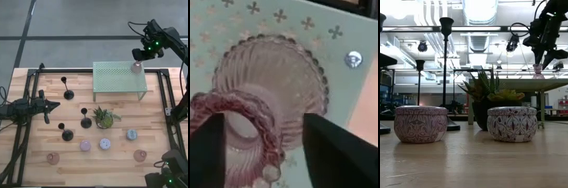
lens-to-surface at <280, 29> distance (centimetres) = 17.3
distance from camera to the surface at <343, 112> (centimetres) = 18.0
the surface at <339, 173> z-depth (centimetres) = 8.2
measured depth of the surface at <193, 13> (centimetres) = 17.6
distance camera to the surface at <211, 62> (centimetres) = 18.1
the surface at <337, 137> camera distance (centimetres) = 8.9
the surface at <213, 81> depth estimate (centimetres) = 17.6
